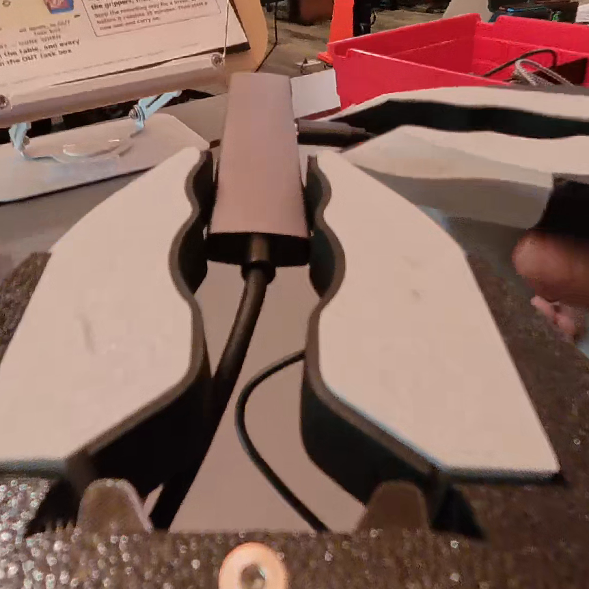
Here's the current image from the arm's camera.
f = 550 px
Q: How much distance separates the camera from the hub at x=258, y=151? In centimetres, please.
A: 13 centimetres
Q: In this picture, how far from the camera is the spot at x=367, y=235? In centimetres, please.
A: 10 centimetres
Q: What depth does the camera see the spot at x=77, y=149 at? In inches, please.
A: 22 inches
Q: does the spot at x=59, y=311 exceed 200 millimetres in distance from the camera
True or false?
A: false
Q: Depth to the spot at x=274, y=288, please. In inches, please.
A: 14 inches
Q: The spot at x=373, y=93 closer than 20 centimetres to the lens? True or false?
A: false
